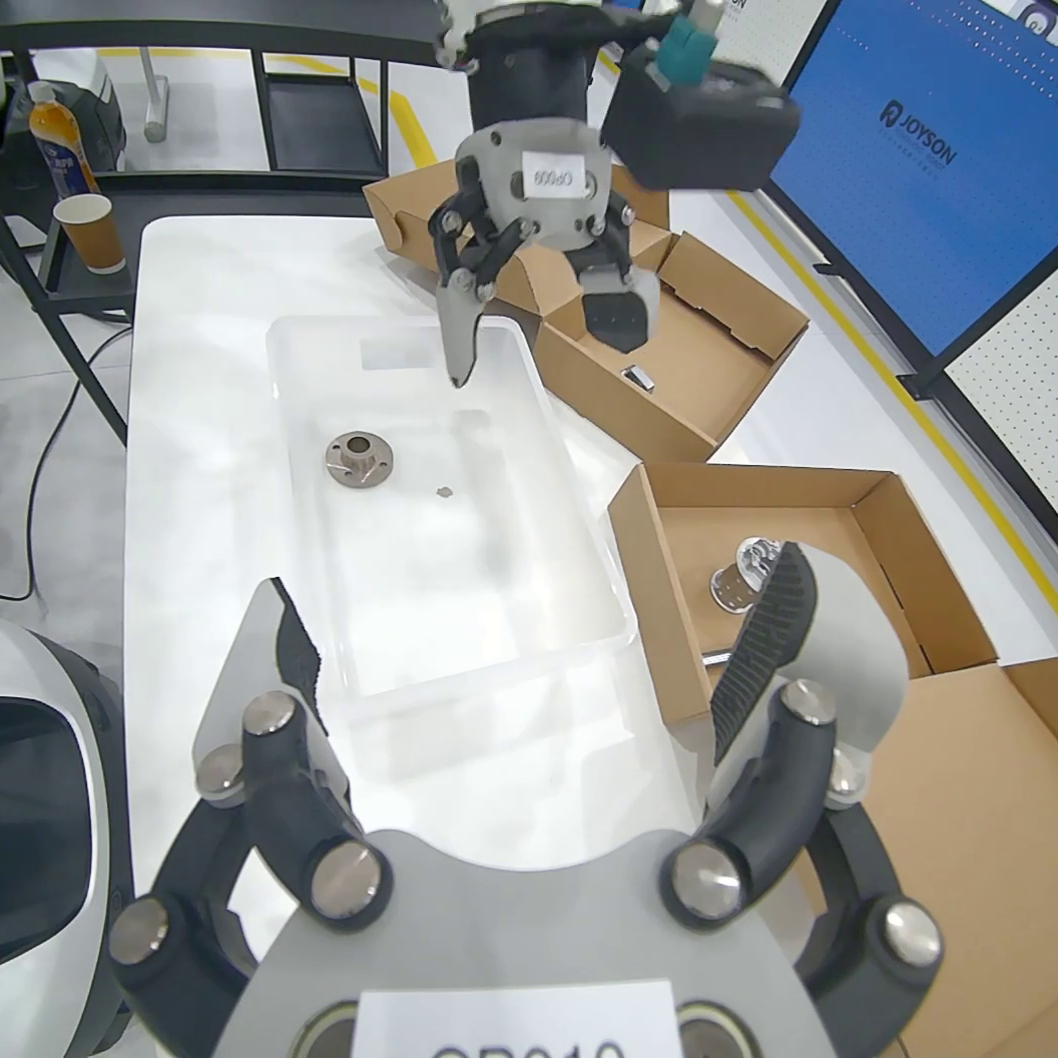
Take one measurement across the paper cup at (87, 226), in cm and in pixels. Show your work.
True size ≈ 11.5 cm
Opposite edges: (79, 197), (101, 275)
Size in the image = sqrt((101 - 79)^2 + (275 - 197)^2) = 81 px
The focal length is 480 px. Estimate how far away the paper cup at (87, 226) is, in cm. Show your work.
Depth = focal length * true size / size in the image = 480 * 11.5 / 81 = 68.1 cm
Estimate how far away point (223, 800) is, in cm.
7.1
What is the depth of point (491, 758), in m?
0.323
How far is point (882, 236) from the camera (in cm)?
158.1
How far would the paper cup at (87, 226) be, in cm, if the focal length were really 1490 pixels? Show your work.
Depth = focal length * true size / size in the image = 1490 * 11.5 / 81 = 211.5 cm
